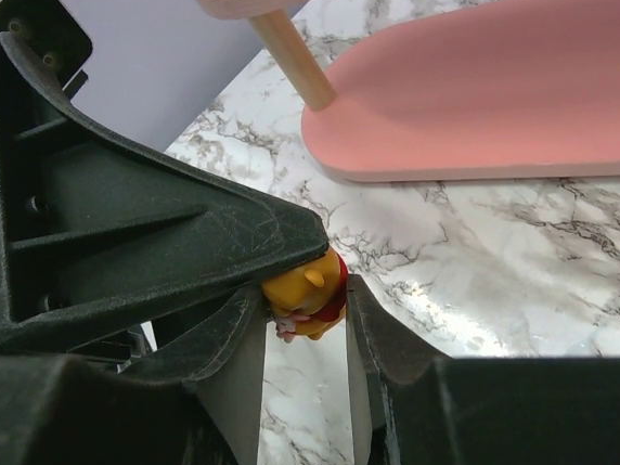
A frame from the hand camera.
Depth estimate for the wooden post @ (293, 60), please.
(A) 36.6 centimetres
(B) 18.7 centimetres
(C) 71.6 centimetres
A
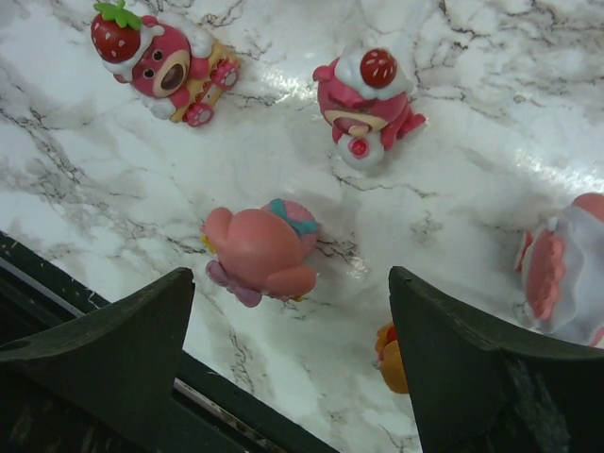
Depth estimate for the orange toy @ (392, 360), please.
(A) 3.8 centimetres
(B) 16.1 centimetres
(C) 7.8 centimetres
B
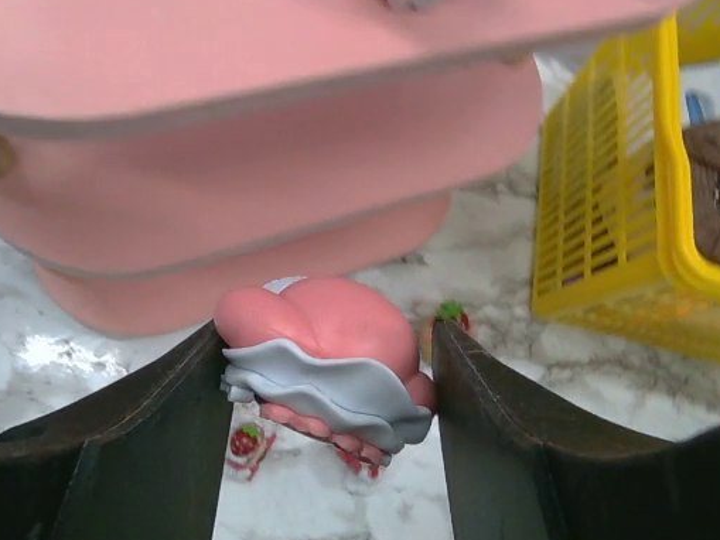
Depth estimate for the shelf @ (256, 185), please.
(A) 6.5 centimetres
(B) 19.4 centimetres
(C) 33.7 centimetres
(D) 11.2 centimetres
C
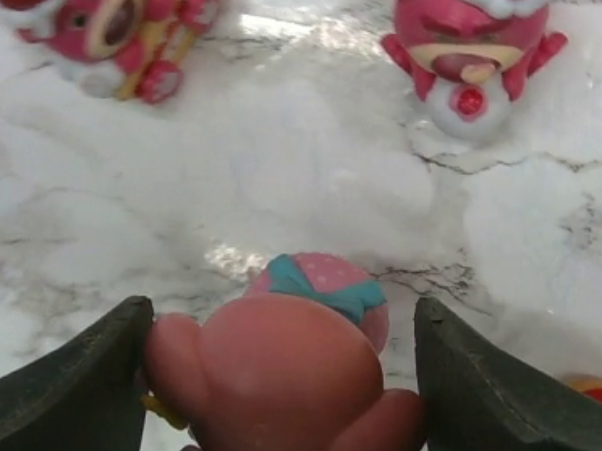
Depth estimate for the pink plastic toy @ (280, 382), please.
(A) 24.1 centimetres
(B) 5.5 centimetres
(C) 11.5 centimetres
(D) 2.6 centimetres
C
